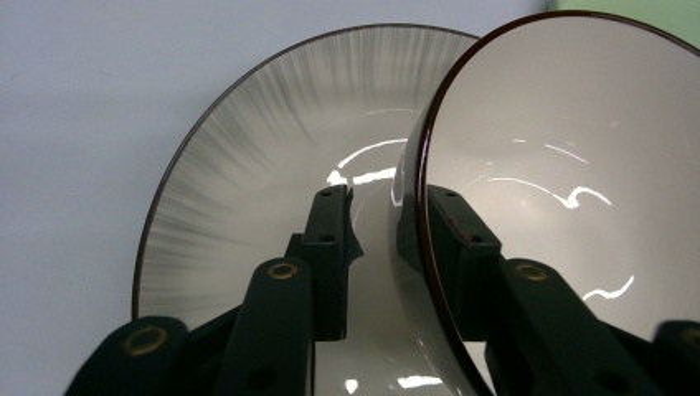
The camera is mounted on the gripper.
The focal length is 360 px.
<question>distance the plate at pixel column 250, row 174 and the bowl at pixel column 563, row 188
(in cm) Return JSON.</question>
<answer>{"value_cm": 12.3}</answer>
<question>Determine whether the plate at pixel column 250, row 174 is positioned at a distance of less than 7 cm from the camera. Return JSON.</question>
<answer>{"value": false}</answer>
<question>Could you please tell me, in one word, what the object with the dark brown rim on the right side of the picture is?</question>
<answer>Bowl</answer>
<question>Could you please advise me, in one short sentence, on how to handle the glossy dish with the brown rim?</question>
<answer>Please grip it gently by the rim and lift it slowly, as it may be breakable and its glossy surface could be slippery.</answer>
<question>Is the bowl at pixel column 563, row 188 at less than 10 cm from the camera? Return JSON.</question>
<answer>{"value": false}</answer>
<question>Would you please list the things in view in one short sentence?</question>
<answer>A brown-rimmed bowl, a plate with grey streaks, part of a green object and the black gripper fingers are in view on a pale surface.</answer>
<question>need distance the surface at column 65, row 373 to the surface at column 28, row 276
(in cm) Return JSON.</question>
<answer>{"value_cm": 3.5}</answer>
